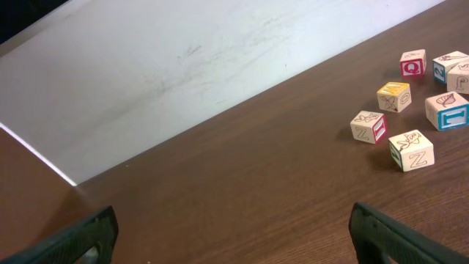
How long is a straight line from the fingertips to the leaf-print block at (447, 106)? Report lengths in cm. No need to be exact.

31

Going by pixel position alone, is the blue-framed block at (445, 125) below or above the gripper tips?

above

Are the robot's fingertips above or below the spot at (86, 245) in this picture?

above

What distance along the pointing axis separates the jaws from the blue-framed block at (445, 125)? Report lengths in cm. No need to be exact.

18

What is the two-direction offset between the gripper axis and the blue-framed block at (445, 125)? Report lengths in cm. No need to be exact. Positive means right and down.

25, 4

